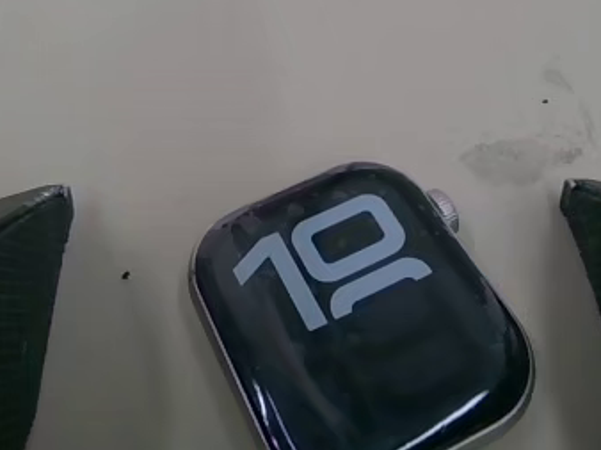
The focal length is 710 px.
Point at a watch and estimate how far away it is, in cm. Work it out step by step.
Pixel: (358, 324)
Opposite edges: (237, 387), (476, 265)
Apparent span = √((476 - 237)² + (387 - 265)²) = 268 px
True span ≈ 3.4 cm
Depth = focal length · true span / apparent span = 710 · 3.4 / 268 = 9.0 cm
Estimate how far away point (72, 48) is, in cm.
12.7
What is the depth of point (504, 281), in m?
0.100
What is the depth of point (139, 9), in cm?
13.2
